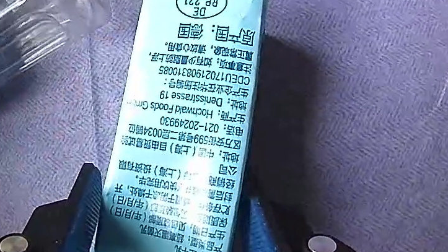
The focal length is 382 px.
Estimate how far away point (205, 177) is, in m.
0.101
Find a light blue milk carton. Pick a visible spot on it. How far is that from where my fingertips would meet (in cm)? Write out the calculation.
Where the fingertips would meet: pixel (172, 182), depth: about 12.9 cm
Light blue milk carton: pixel (193, 101), depth: about 10.6 cm
Forward = object depth - fingertip depth = 10.6 - 12.9 = -2.3 cm
Right of the fingertips: about 0.6 cm
Down from the fingertips: about -3.0 cm
Total distance = sqrt(forward^2 + right^2 + down^2) = sqrt((-2.3)^2 + 0.6^2 + (-3.0)^2) = 3.8 cm
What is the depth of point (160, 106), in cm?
10.8
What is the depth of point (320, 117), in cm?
14.2
